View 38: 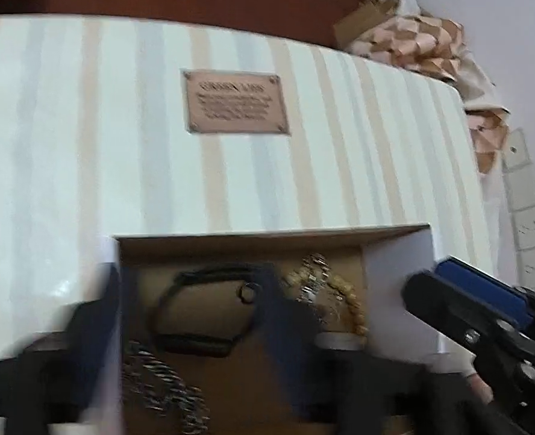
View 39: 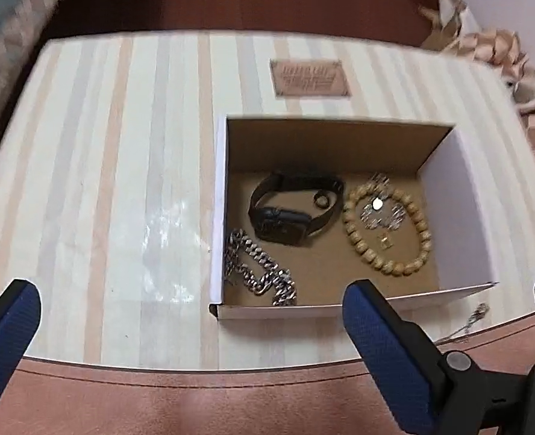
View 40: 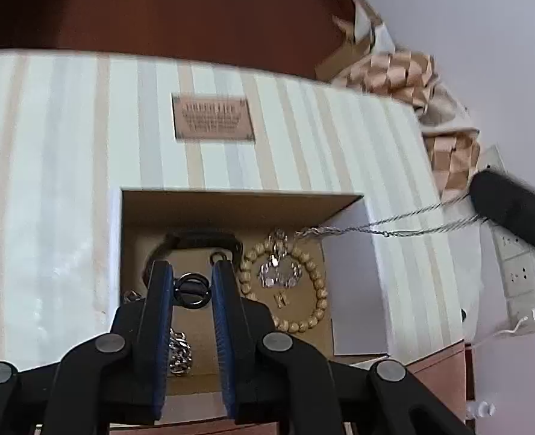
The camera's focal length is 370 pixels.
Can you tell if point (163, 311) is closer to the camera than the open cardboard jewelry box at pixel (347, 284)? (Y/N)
Y

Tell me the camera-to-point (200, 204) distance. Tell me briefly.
It's roughly 238 mm from the lens.

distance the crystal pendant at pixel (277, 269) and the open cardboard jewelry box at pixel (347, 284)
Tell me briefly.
They're about 58 mm apart.

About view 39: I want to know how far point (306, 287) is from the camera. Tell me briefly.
Close to 264 mm.

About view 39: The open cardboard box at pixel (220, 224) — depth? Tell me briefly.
I'd estimate 201 mm.

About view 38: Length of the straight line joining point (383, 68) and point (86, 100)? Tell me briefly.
It comes to 263 mm.

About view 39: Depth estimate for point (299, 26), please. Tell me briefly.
It's roughly 1019 mm from the lens.

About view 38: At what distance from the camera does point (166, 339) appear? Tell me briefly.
I'd say 178 mm.

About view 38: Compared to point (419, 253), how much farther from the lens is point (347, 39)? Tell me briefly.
546 mm, approximately.

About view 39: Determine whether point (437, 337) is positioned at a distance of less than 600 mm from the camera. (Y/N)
Y

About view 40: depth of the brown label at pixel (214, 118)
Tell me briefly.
It's 328 mm away.

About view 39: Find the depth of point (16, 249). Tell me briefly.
It's roughly 247 mm from the lens.

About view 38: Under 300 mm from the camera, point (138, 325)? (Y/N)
Y

